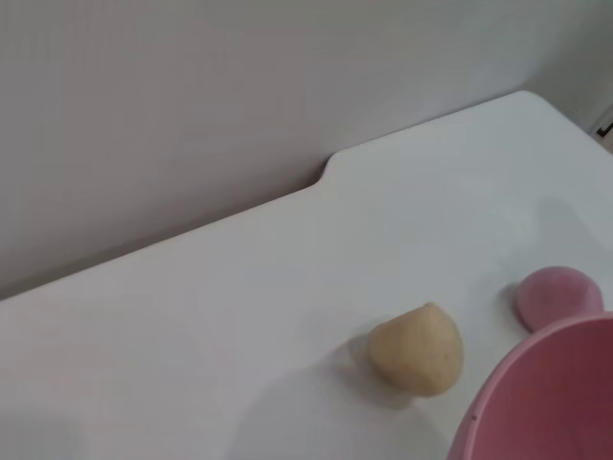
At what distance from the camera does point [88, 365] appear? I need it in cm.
The depth is 31.4 centimetres.
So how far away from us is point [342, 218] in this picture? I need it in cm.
46.4 centimetres or so.
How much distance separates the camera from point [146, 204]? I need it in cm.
About 38.3 centimetres.
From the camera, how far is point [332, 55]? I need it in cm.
Depth: 40.3 centimetres.
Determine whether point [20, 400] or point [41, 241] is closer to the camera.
It's point [20, 400].
